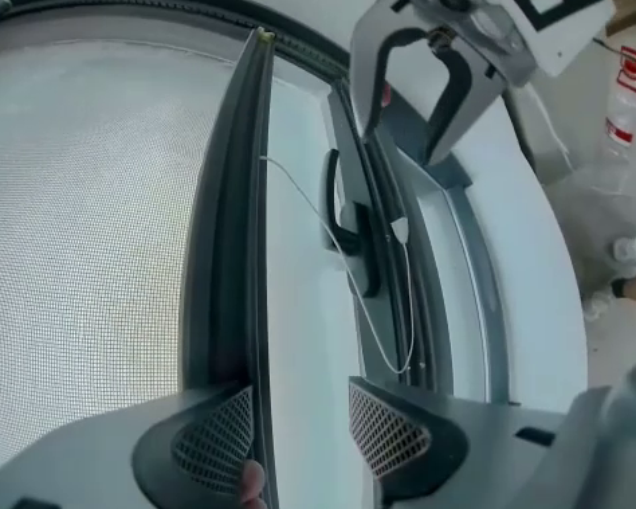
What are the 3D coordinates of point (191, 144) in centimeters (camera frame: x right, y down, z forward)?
(-13.7, -12.7, 19.2)

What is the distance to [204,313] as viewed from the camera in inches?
3.22

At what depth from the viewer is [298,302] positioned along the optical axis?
0.20 m

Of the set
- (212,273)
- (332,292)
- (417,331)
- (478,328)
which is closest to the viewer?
(212,273)

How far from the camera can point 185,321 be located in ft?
0.25

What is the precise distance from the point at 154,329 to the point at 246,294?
93 mm

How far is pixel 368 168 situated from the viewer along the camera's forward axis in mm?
270

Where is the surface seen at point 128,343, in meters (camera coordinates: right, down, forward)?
(-0.135, 0.059, 0.100)

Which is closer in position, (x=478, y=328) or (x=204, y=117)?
(x=204, y=117)

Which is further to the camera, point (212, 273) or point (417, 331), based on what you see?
point (417, 331)

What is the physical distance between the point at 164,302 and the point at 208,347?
0.08 meters

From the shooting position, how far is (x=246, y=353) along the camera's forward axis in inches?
3.37

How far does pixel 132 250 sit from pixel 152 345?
7.7 centimetres

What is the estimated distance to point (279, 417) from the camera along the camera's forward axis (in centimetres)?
14.1

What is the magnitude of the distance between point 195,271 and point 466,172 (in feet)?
3.33

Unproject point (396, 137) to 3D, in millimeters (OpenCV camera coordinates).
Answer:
(239, -358, 576)

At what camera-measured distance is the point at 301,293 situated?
7.95 inches

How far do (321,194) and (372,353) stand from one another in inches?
7.24

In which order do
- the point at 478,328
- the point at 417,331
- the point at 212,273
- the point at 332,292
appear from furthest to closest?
the point at 478,328 → the point at 332,292 → the point at 417,331 → the point at 212,273

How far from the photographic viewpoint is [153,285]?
0.414ft

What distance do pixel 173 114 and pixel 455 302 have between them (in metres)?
0.76

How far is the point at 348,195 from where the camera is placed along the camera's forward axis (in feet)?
0.94
